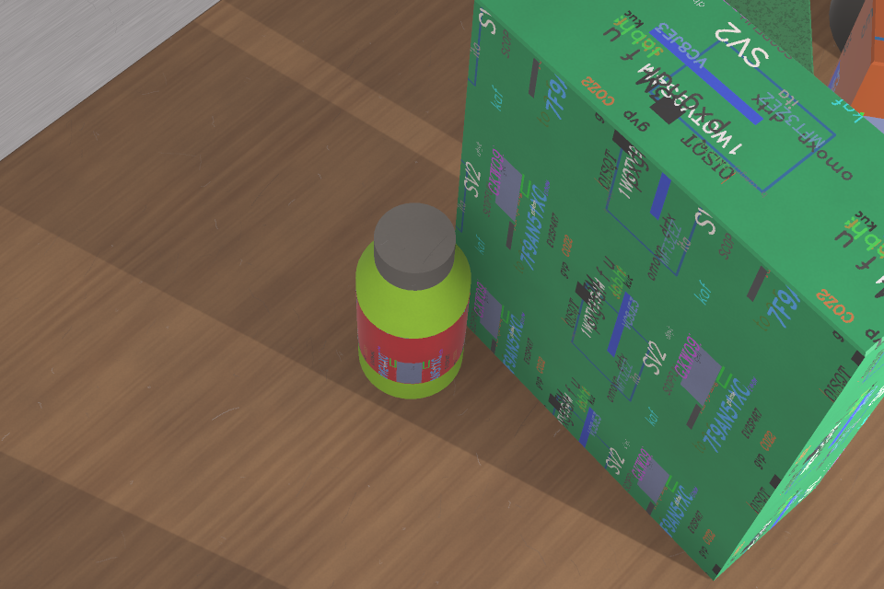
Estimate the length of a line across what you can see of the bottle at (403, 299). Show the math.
Physical size: about 4.2 cm
Opposite edges: (356, 296), (468, 305)
Size in pixels = sqrt((468 - 356)^2 + (305 - 296)^2) = 112 px
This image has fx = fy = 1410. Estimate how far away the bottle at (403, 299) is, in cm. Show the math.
Distance = focal length * physical size / size in pixels = 1410 * 4.2 / 112 = 52.9 cm
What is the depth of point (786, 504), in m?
0.537
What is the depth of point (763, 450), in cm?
45.6
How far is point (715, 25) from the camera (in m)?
0.431
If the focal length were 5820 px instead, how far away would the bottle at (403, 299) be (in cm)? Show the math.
Distance = focal length * physical size / size in pixels = 5820 * 4.2 / 112 = 218.2 cm
